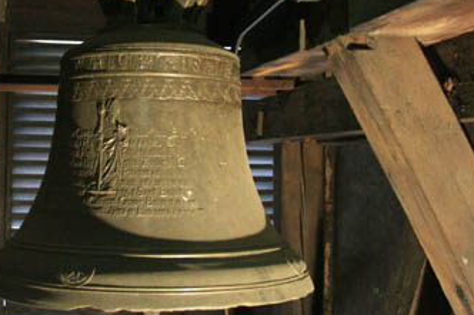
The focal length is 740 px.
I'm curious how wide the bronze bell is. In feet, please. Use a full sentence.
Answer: Side to side, the width of the bronze bell is about 2.5 ft.
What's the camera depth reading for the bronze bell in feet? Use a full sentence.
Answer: From the look of it, the bronze bell is 6.4 ft from the camera.
